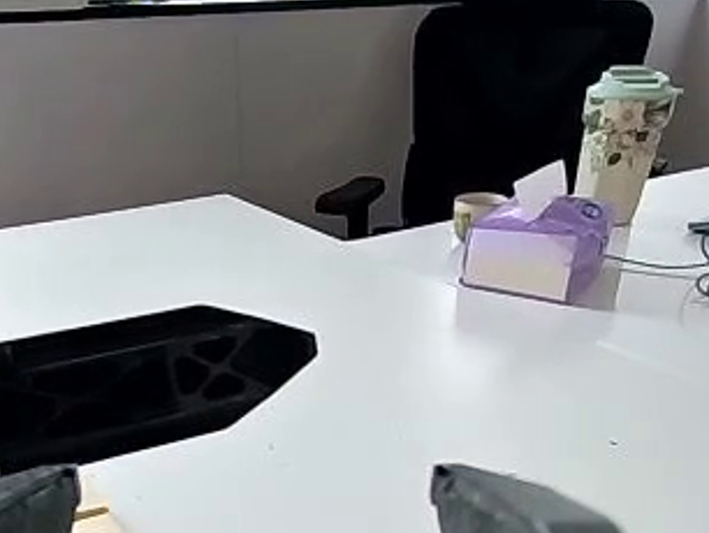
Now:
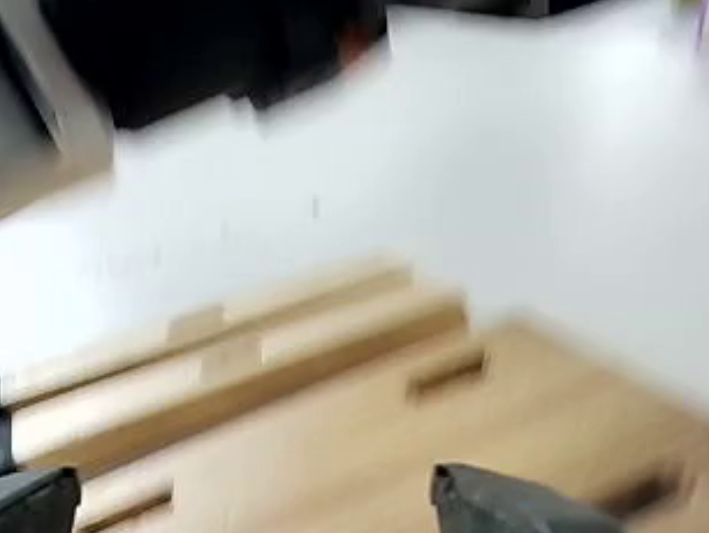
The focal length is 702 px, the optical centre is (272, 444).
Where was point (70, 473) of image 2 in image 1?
on the gripper
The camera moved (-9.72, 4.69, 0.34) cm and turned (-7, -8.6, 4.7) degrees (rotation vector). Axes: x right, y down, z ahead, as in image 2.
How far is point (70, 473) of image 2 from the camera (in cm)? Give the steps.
Match in image 1: it moves with the camera, so can't triangulate
Depth by eye ~ 10.3 cm
